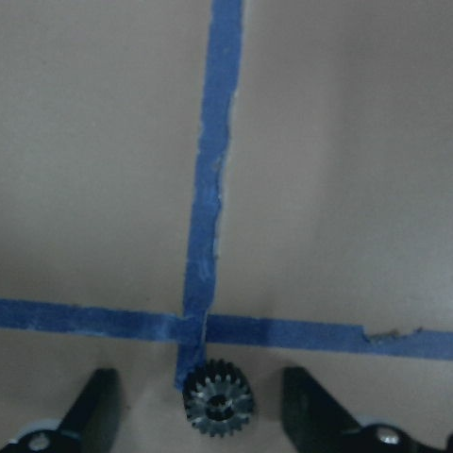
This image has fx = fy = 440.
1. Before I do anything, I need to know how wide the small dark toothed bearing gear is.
2.1 cm
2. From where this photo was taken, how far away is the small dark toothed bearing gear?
13.8 cm
